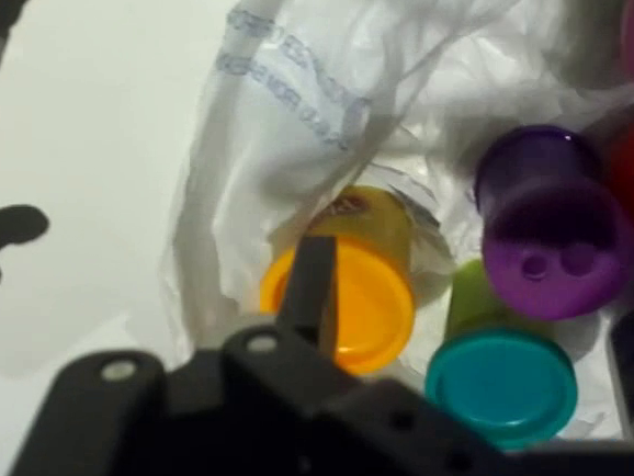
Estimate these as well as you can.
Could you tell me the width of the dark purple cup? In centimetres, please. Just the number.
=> 4.1
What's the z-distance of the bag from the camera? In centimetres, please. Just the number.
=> 22.5
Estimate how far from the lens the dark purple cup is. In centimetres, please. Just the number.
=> 23.5
